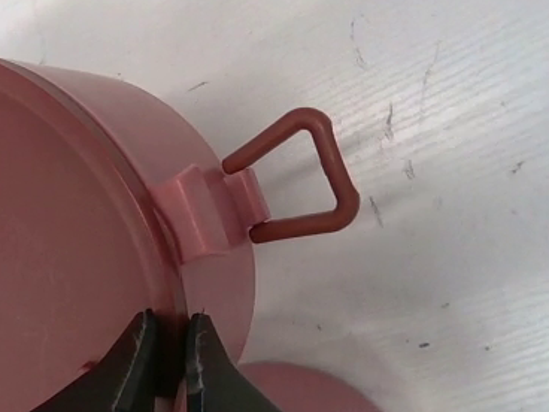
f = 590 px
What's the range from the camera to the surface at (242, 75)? 30.5 cm, roughly.
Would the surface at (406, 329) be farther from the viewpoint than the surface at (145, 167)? yes
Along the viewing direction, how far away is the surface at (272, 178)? Roughly 30.4 cm.
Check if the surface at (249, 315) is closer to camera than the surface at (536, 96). yes
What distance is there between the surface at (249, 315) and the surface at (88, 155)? I get 9.2 cm.
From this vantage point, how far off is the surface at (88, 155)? Estimated at 13.4 cm.
